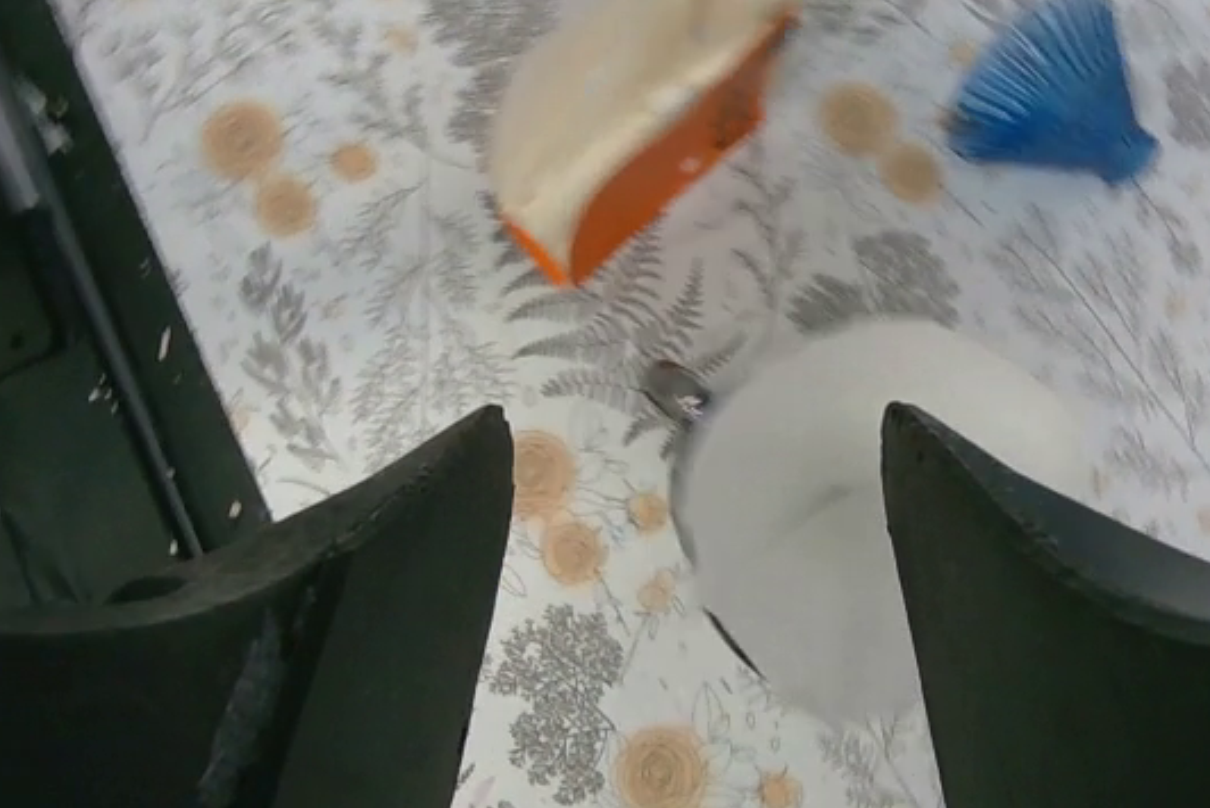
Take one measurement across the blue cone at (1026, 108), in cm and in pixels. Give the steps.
Real size ≈ 8.6 cm
Edges: (952, 134), (1127, 75)
Apparent size = √((1127 - 952)² + (134 - 75)²) = 185 px
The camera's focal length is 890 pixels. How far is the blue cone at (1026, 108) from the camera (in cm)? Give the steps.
Depth = focal length · real size / apparent size = 890 · 8.6 / 185 = 41.4 cm
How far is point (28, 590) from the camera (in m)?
0.390
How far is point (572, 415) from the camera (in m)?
0.422
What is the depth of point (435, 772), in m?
0.105
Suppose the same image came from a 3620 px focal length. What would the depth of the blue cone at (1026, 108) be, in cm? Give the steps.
Depth = focal length · real size / apparent size = 3620 · 8.6 / 185 = 168.3 cm
